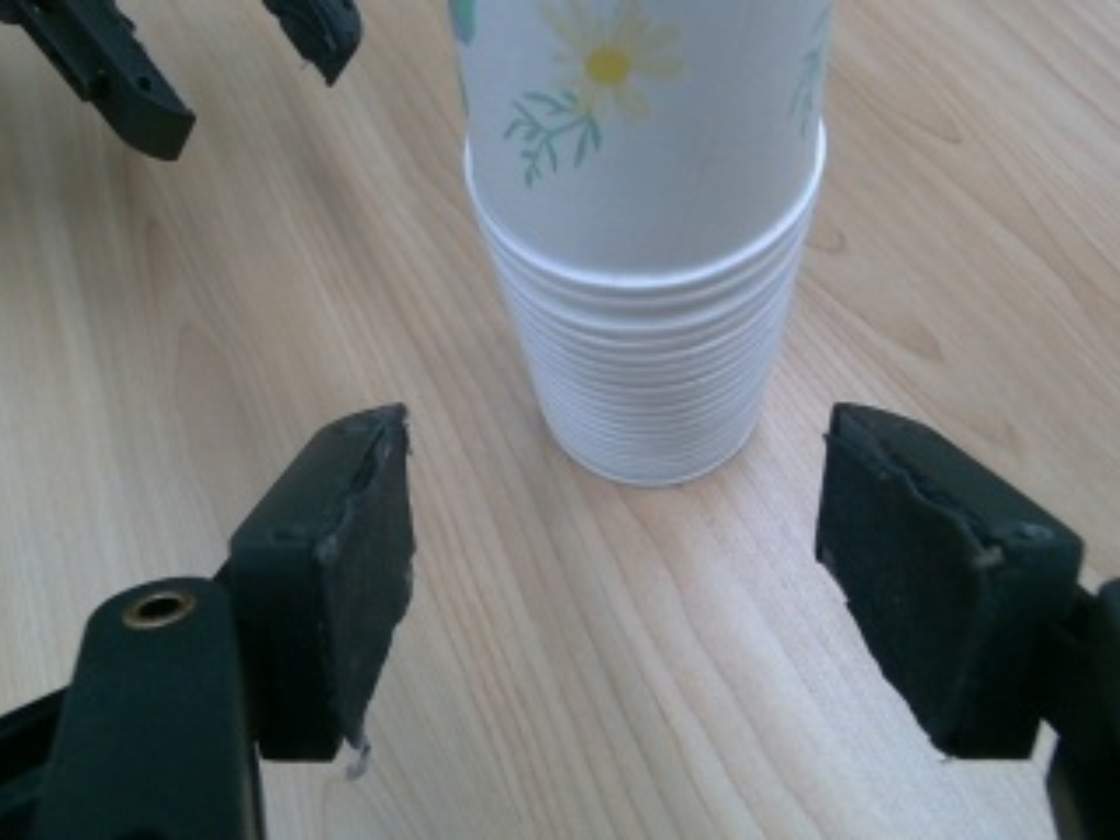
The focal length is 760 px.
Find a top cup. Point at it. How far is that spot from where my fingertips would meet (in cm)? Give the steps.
Where the fingertips would meet: pixel (615, 463), depth ≈ 11.2 cm
Top cup: pixel (642, 103), depth ≈ 11.4 cm
Forward = object depth − fingertip depth = 11.4 − 11.2 = 0.2 cm
Right of the fingertips ≈ 0.4 cm
Down from the fingertips ≈ -5.4 cm
Distance = √(forward² + right² + down²) = √(0.2² + 0.4² + (-5.4)²) = 5.4 cm
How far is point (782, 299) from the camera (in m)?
0.172
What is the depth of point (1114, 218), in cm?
25.5
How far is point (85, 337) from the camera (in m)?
0.293
